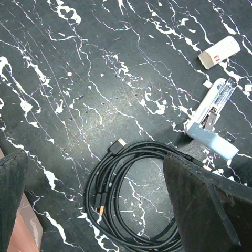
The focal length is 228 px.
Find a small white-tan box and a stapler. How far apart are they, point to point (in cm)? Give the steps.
Small white-tan box: at (219, 52), depth ≈ 34.0 cm
Stapler: at (211, 118), depth ≈ 31.6 cm
Offset across the image ≈ 10.3 cm
Depth offset = 34.0 - 31.6 = 2.4 cm
Distance = √(offset across the image² + depth offset²) = √(10.3² + 2.4²) = 10.6 cm
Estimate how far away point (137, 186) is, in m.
0.329
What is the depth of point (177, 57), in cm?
35.8
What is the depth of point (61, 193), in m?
0.320
